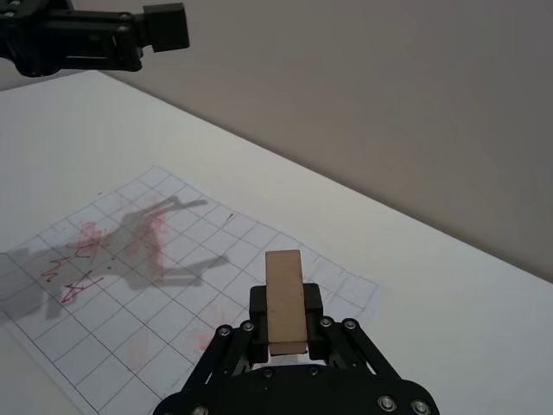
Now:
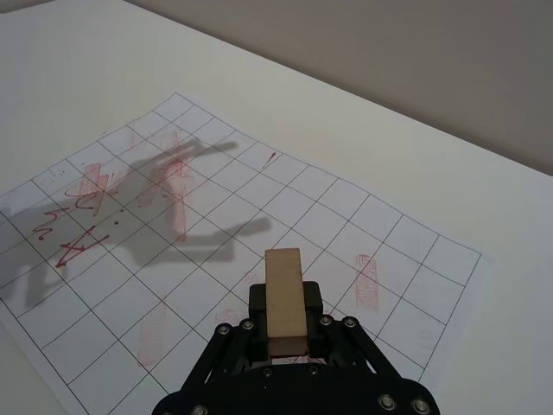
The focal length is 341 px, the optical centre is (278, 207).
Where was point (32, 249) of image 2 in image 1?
[41, 289]
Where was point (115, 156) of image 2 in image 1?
[107, 216]
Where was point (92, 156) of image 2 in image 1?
[89, 215]
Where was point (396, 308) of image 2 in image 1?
hidden
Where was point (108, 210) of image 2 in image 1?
[102, 258]
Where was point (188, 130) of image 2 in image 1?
[166, 195]
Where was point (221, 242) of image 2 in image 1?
[191, 280]
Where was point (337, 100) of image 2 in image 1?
[280, 172]
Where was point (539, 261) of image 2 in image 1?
[412, 288]
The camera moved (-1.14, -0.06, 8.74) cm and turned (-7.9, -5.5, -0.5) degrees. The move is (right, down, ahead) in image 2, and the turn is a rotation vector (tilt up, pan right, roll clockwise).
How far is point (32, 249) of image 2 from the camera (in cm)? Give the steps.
In image 1: (41, 289)
Lens distortion: small
With the camera's turn undone = (41, 289) rotated by (7.9, 5.5, 0.5) degrees = (91, 236)
Disparity in x = 91 - 32 = 59 px
Pixels from centre = 91 - 278 = -187 px
Depth = (focal length * move right - pixels from centre * move ahead) / disparity = (341 * (-1.14) - (-187) * 8.74) / 59 = (-388.74 - (-1634.38)) / 59 = 1245.64 / 59 = 21.1 cm
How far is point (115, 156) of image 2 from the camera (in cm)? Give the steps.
In image 1: (107, 216)
Lens distortion: small
With the camera's turn undone = (107, 216) rotated by (7.9, 5.5, 0.5) degrees = (145, 168)
Disparity in x = 145 - 115 = 30 px
Pixels from centre = 145 - 278 = -133 px
Depth = (focal length * move right - pixels from centre * move ahead) / disparity = (341 * (-1.14) - (-133) * 8.74) / 30 = (-388.74 - (-1162.42)) / 30 = 773.68 / 30 = 25.8 cm
